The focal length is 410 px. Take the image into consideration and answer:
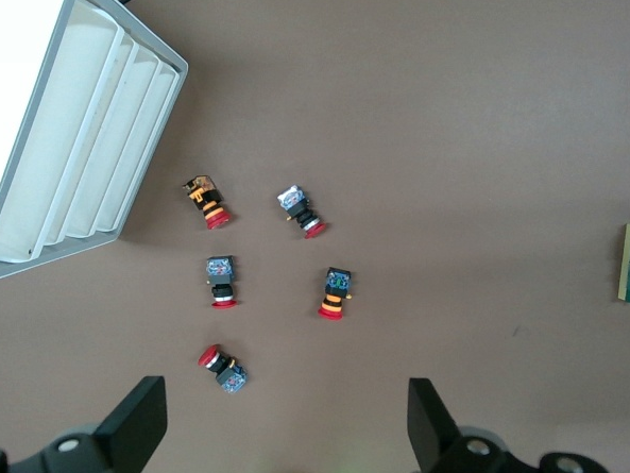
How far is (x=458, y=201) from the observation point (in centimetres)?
63.2

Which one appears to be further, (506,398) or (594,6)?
(506,398)

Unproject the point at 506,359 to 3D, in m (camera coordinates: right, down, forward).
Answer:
(0.315, 0.203, 0.671)

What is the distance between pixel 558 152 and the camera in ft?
2.042

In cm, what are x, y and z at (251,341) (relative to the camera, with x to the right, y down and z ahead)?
(-10.3, 17.1, 66.4)

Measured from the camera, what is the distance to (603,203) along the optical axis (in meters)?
0.634

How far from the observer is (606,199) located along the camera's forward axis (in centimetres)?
63.3

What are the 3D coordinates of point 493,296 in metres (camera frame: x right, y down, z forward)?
(0.285, 0.095, 0.655)

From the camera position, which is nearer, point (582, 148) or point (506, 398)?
point (582, 148)

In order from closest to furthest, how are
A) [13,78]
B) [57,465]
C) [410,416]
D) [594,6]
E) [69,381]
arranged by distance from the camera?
1. [57,465]
2. [410,416]
3. [13,78]
4. [594,6]
5. [69,381]

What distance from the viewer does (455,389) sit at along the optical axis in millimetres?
678

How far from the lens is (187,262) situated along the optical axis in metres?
0.644

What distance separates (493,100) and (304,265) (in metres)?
0.374

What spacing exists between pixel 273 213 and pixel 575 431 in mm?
629

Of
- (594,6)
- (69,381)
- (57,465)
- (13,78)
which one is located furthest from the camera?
(69,381)

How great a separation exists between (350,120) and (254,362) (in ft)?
1.350

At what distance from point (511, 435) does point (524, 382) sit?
0.324ft

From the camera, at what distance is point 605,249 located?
2.115 ft

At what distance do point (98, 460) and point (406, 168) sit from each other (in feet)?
1.903

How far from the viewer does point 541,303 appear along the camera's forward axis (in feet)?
2.155

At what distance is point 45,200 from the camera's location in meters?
0.421

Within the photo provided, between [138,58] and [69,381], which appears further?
[69,381]

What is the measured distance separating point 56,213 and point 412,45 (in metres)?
0.518
